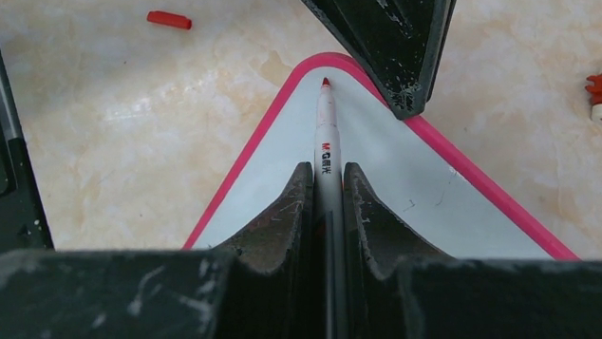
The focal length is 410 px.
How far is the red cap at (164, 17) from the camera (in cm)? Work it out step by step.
True size ≈ 4.5 cm
Edge pixels: (147, 14), (192, 24)
Size in the image = √((192 - 147)² + (24 - 14)²) = 46 px
Distance = focal length × true size / size in the image = 410 × 4.5 / 46 = 40.1 cm
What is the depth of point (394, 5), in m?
0.150
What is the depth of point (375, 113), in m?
0.191
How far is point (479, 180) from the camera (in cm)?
17.8
